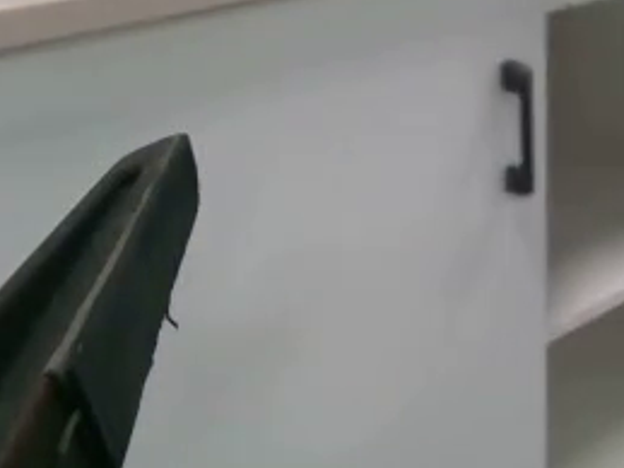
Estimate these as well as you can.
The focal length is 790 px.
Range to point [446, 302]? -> 0.598 meters
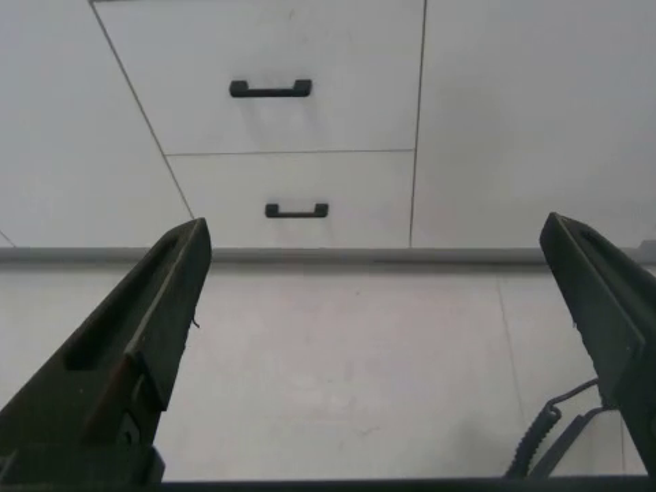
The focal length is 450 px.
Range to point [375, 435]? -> 0.693 meters
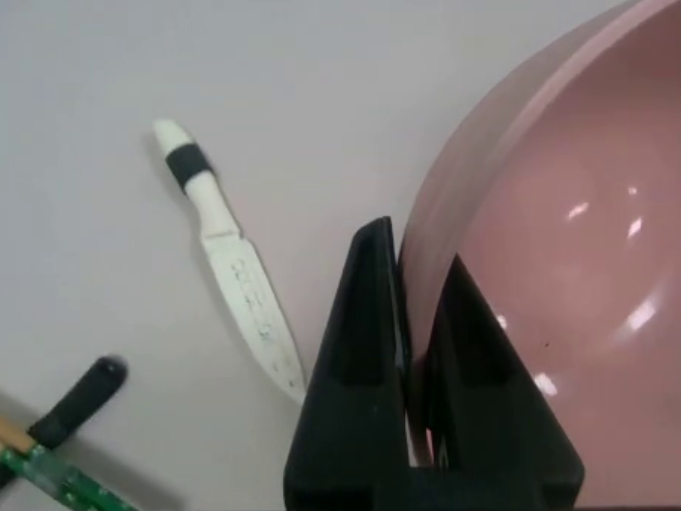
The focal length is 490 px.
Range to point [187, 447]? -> 0.239 meters
